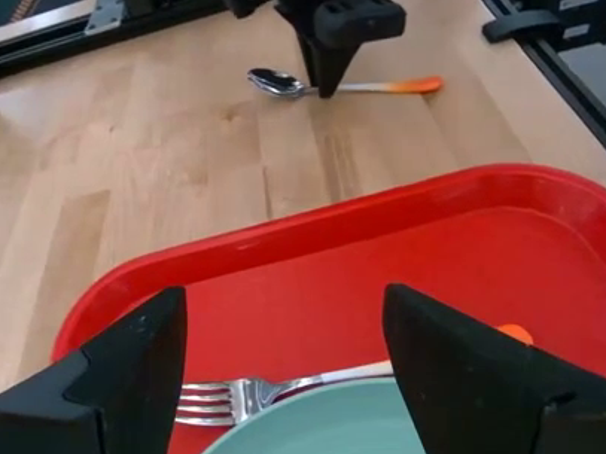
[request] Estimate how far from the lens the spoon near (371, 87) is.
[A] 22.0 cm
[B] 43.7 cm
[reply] [B]
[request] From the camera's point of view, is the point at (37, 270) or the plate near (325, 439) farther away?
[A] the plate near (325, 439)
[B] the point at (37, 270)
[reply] [B]
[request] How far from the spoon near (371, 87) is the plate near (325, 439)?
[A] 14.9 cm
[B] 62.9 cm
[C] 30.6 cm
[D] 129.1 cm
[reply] [C]
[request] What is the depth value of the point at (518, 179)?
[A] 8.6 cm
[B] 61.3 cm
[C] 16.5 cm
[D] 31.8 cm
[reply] [D]
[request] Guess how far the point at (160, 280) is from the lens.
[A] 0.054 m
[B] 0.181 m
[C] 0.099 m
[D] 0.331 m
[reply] [D]
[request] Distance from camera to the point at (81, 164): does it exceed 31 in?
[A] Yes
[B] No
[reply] [B]
